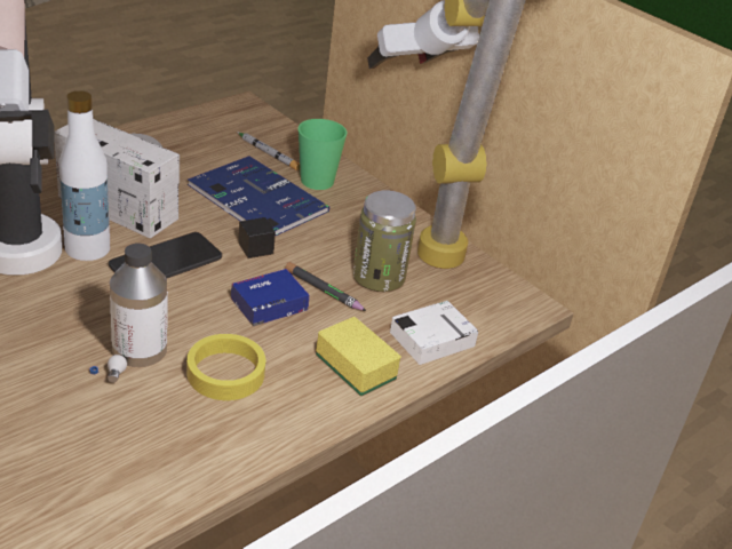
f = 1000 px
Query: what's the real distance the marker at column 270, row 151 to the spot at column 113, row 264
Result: Around 0.39m
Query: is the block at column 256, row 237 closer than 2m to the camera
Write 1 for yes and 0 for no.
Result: 1
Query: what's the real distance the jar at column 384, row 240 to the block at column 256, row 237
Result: Around 0.19m
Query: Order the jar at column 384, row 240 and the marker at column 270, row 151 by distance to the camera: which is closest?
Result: The jar
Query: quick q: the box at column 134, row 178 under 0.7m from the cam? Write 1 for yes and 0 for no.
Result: 0
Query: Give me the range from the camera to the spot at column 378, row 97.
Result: Around 1.86m
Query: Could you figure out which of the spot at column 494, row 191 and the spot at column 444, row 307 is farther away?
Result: The spot at column 494, row 191
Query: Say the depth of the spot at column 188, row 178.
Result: Around 1.54m
